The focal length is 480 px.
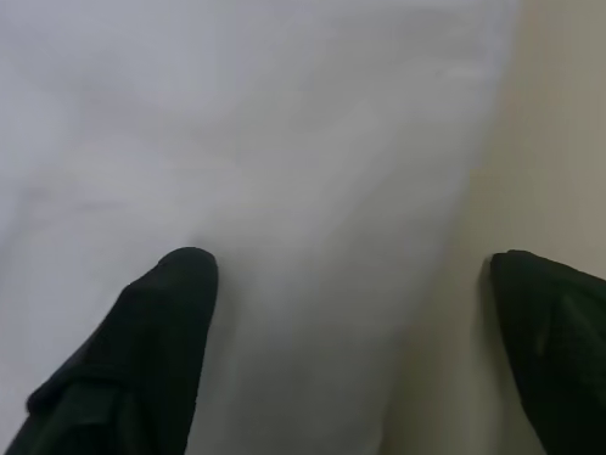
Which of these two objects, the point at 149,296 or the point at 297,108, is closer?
the point at 149,296

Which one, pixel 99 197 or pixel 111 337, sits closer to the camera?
pixel 111 337

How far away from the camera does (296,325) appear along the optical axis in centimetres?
9.7

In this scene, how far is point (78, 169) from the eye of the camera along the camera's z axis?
10.6 centimetres

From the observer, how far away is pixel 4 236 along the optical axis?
0.10m

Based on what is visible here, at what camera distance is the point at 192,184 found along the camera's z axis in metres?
0.10

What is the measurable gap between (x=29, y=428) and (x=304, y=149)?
69 mm

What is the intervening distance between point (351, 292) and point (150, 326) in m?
0.04

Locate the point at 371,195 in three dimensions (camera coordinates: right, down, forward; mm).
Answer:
(14, -7, 99)

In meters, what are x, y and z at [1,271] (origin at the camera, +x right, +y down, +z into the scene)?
(-0.066, 0.010, 0.105)

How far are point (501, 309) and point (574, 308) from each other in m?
0.02

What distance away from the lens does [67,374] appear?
0.06m

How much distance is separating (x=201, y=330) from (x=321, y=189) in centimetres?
3.7

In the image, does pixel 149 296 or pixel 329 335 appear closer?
pixel 149 296

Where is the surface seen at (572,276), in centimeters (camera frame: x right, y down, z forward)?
(4.2, 0.8, 7.4)

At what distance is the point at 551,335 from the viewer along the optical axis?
7.2cm

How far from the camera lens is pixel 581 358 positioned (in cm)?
6.6

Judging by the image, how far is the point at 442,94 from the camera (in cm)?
9.7

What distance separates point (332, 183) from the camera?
0.10 metres

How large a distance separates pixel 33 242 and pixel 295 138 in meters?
0.06

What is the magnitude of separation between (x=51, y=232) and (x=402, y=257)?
76 millimetres
